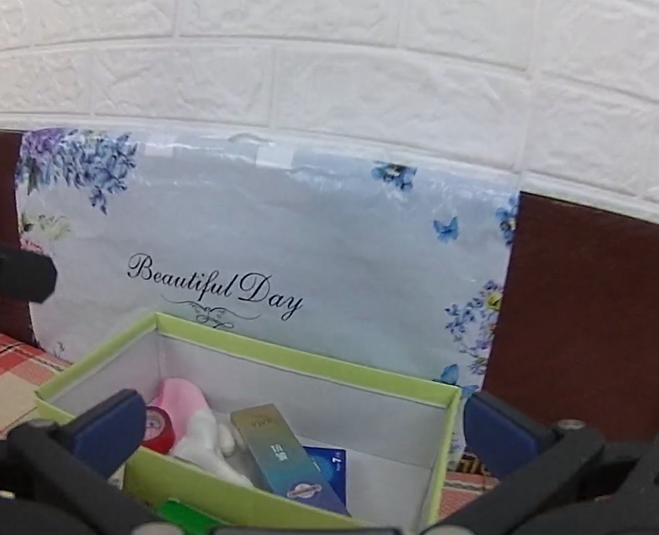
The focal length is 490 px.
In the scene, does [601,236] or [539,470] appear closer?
[539,470]

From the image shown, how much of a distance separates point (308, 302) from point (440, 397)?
0.425ft

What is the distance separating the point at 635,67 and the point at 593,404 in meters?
0.268

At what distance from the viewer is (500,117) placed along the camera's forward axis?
1.125 ft

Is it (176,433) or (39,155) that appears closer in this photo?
(176,433)

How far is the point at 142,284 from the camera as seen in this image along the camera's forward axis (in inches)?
17.26

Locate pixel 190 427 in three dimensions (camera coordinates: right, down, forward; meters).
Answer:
(-0.114, 0.133, 0.387)

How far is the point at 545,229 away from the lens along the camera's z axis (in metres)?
0.336

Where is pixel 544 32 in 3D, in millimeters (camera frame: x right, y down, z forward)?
(161, -173, 314)

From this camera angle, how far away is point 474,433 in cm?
11.8

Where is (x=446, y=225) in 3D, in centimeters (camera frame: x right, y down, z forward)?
(8.5, -3.1, 35.4)

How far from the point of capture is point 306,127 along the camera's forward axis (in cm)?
38.4

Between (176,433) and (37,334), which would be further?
(37,334)

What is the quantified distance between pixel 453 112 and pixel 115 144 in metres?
0.292

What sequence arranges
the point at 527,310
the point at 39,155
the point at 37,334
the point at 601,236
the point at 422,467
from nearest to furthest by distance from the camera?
the point at 601,236 < the point at 527,310 < the point at 422,467 < the point at 39,155 < the point at 37,334

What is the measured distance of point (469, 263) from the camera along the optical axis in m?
0.357

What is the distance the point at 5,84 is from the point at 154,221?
0.277 metres

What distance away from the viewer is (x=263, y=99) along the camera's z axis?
1.267 ft

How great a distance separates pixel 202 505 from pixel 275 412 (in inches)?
5.26

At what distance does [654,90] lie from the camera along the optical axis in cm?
30.1

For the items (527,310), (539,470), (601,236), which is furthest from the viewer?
(527,310)

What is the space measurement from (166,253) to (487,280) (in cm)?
26.9

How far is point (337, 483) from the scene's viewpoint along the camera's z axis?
350 mm
